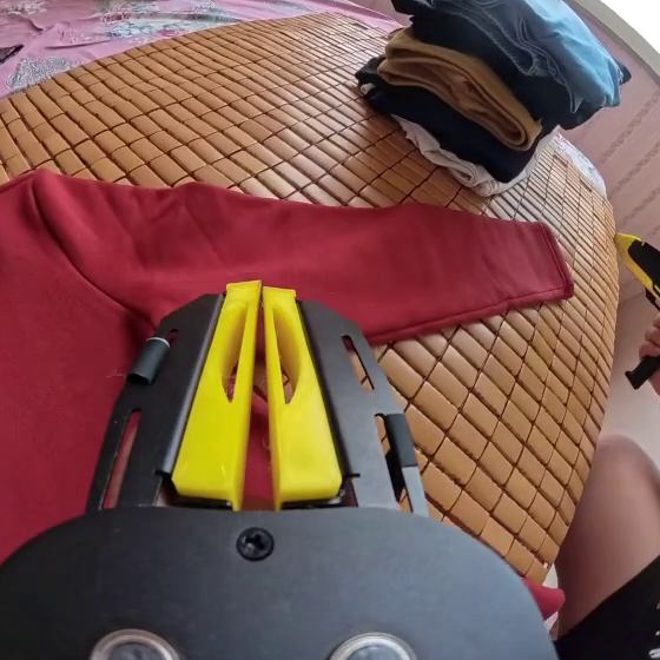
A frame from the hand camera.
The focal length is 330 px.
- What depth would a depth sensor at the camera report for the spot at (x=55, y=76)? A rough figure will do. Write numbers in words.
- twenty-nine centimetres
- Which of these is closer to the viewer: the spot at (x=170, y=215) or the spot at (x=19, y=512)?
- the spot at (x=19, y=512)
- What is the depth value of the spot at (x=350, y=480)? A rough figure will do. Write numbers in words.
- seven centimetres
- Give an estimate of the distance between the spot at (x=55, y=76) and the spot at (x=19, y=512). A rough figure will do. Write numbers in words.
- fifty-seven centimetres
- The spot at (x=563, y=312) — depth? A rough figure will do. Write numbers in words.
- thirty-nine centimetres
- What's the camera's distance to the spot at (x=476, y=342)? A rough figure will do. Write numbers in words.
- thirty-two centimetres
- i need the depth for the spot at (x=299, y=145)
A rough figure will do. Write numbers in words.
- thirty-six centimetres
